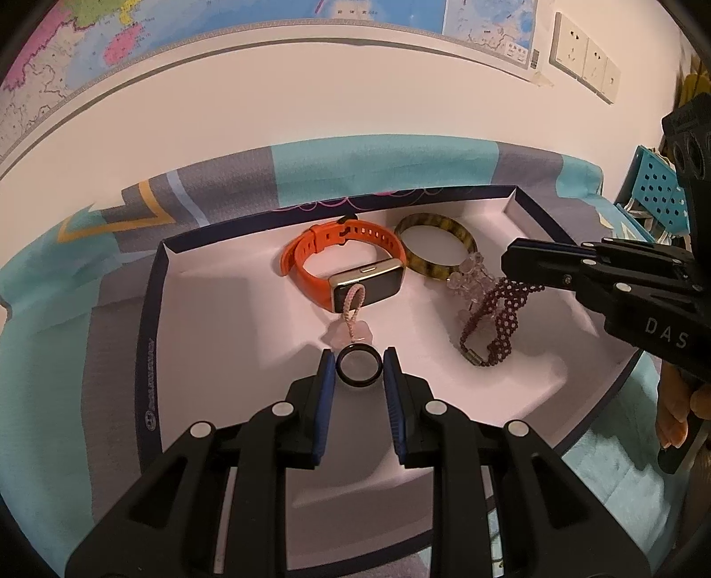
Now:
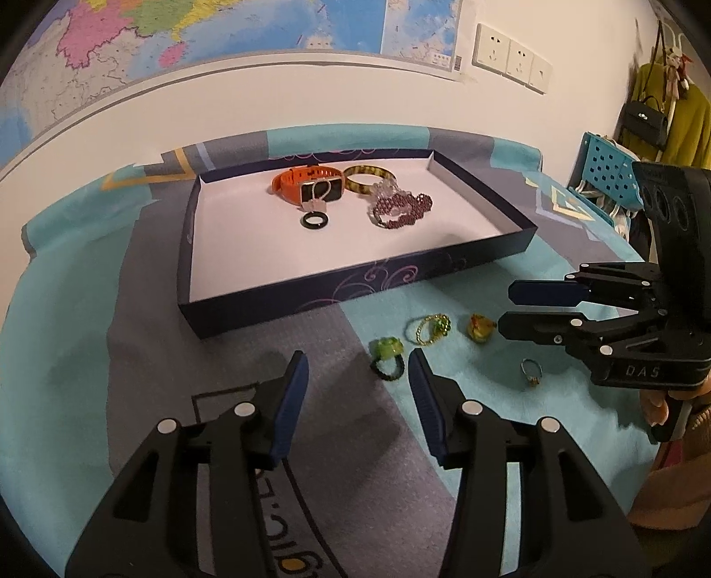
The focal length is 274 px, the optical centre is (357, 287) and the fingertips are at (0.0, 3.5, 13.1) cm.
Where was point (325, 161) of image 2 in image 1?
[368, 208]
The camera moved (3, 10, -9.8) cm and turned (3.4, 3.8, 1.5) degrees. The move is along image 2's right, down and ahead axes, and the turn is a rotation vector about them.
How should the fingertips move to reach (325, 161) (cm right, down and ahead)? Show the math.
In image 1: (368, 208)
Lens distortion: too large to triangulate
Depth ≈ 28.9 cm
Right of the camera ≈ -3.6 cm
Down from the camera ≈ -14.5 cm
Offset = (right, down, depth) − fingertips = (-3.6, -14.5, 28.9) − (0.0, 3.5, 13.1) = (-3.6, -18.0, 15.8) cm
Between the fingers? no
